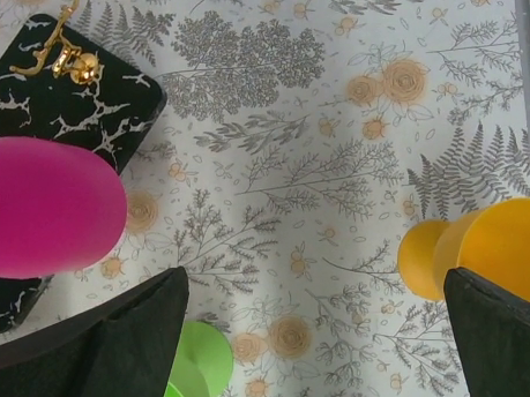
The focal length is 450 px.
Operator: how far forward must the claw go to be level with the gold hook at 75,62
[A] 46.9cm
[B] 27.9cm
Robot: [B] 27.9cm
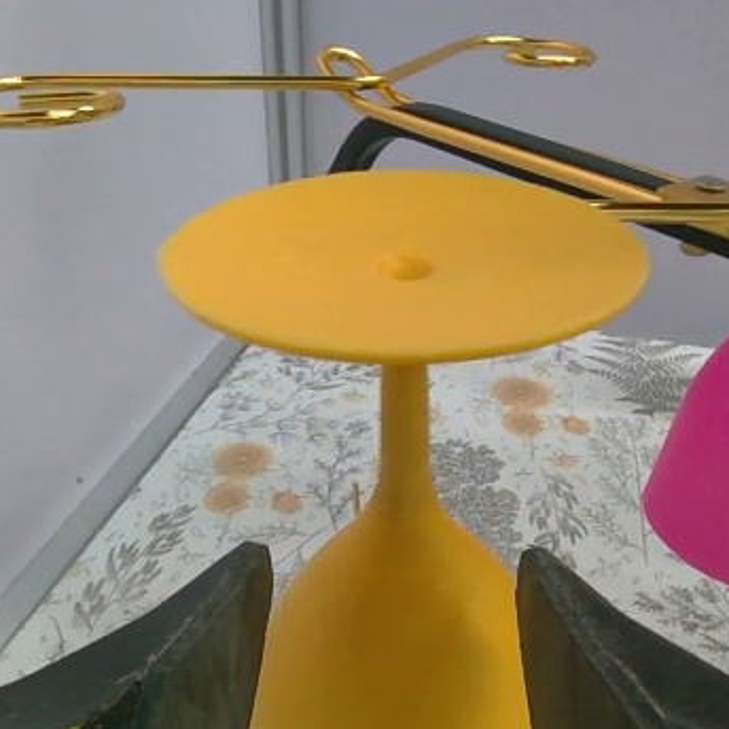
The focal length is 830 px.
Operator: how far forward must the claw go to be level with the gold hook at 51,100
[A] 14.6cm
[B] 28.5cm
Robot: [A] 14.6cm
